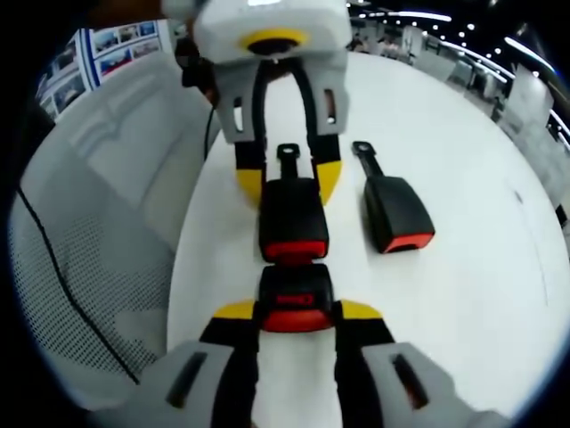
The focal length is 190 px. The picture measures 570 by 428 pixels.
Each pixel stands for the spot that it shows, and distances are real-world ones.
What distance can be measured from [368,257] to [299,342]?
0.287ft

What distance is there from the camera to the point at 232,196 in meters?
0.191

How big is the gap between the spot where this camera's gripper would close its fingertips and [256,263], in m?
0.048

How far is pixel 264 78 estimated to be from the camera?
113mm

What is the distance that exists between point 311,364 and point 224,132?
18.1 cm

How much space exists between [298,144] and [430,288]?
22.2cm

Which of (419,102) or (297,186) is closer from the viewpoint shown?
(297,186)

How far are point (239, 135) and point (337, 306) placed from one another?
137mm

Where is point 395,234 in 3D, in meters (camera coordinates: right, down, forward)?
(0.076, 0.013, 0.122)

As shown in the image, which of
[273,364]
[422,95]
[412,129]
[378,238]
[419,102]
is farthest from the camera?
[422,95]

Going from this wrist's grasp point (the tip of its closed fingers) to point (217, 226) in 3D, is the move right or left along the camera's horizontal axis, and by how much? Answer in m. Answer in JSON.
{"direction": "left", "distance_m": 0.075}

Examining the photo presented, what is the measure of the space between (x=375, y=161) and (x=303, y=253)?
142 mm

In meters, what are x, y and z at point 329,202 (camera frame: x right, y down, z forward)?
(0.036, -0.014, 0.179)

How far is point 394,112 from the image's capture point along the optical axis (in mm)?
298

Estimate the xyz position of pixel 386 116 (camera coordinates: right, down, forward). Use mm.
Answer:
(178, -191, 286)

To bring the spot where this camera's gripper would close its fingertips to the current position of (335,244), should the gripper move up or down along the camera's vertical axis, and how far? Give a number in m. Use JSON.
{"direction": "up", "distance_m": 0.039}

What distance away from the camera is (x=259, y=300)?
0.114 meters

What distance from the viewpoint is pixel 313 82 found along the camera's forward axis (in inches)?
4.10

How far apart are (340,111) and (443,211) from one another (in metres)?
0.163

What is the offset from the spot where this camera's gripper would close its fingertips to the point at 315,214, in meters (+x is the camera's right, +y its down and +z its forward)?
(0.014, -0.064, 0.012)

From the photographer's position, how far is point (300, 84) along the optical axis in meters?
0.114

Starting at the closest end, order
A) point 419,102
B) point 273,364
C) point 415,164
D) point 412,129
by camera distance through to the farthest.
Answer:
1. point 273,364
2. point 415,164
3. point 412,129
4. point 419,102

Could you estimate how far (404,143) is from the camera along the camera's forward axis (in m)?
0.236

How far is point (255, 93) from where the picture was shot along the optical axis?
110mm

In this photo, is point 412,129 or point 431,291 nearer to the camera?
point 431,291

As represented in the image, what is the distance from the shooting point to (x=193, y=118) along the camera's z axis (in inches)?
9.38

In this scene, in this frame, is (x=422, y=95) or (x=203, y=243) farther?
(x=422, y=95)
